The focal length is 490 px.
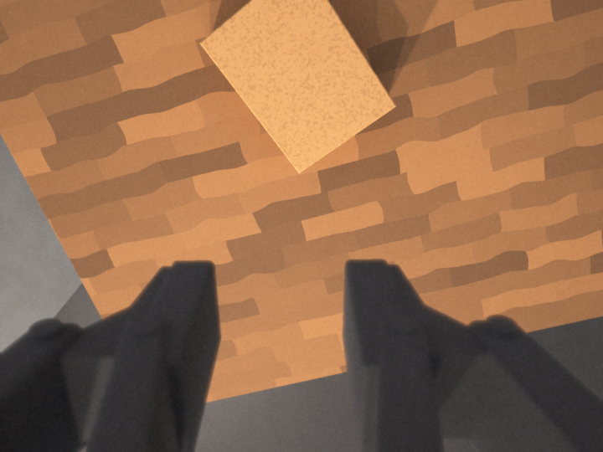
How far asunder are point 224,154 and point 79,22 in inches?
5.32

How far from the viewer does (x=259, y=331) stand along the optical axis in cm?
45.1

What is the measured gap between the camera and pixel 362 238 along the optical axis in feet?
1.346

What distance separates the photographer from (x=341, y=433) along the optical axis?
5.082 feet

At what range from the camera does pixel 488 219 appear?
0.402 m

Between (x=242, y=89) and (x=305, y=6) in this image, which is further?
(x=242, y=89)

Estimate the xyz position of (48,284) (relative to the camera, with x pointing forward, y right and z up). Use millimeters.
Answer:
(807, -416, -96)

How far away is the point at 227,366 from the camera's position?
1.537 ft

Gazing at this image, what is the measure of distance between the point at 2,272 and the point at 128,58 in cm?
51.2

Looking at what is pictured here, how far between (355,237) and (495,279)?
5.09 inches

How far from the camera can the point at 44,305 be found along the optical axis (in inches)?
30.86

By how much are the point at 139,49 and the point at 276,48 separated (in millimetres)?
109

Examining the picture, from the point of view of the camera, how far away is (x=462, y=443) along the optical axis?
1560 mm

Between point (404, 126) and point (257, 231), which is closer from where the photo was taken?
point (404, 126)

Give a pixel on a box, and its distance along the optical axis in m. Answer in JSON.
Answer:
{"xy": [299, 74], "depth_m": 0.318}

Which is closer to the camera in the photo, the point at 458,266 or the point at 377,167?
the point at 377,167

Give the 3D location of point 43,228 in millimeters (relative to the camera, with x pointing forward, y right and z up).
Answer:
(828, -438, -4)

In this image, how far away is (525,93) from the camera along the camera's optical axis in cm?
36.0
